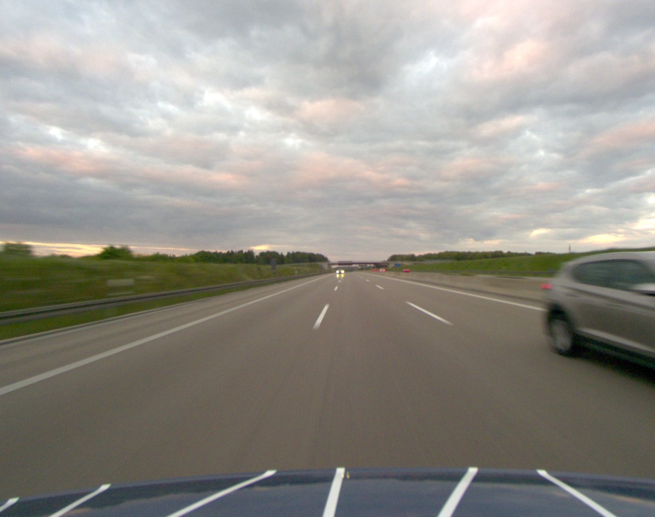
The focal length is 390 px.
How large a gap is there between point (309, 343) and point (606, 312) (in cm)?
573

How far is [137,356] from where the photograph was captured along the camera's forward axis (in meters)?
8.18

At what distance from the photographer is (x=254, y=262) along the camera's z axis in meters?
55.8

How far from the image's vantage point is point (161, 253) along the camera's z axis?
75958 mm

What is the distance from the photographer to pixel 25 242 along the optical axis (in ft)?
221

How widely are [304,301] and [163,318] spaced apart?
7331 millimetres

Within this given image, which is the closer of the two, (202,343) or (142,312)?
(202,343)

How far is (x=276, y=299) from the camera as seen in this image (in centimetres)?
2223

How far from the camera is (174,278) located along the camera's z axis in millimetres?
26972

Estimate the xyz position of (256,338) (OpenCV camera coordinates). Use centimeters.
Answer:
(-172, 198, 960)

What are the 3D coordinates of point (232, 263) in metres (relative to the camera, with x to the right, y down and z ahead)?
(-10.80, 0.69, 45.08)

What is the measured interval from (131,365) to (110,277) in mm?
15275

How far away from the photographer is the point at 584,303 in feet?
21.6

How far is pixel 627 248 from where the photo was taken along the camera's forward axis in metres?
45.0

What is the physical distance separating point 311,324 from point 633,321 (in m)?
7.76

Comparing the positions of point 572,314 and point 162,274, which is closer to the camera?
point 572,314

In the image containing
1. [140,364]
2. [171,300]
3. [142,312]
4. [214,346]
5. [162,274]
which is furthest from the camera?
[162,274]

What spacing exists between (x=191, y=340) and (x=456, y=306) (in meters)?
10.0

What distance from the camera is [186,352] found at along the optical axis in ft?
27.3

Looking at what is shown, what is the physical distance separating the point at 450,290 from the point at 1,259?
893 inches

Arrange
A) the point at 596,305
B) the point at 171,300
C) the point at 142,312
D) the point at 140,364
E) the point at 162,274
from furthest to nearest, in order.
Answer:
the point at 162,274 > the point at 171,300 > the point at 142,312 > the point at 140,364 > the point at 596,305

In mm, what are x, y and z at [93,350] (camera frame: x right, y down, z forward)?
(-5243, 2077, 8944)

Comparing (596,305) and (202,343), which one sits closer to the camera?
(596,305)
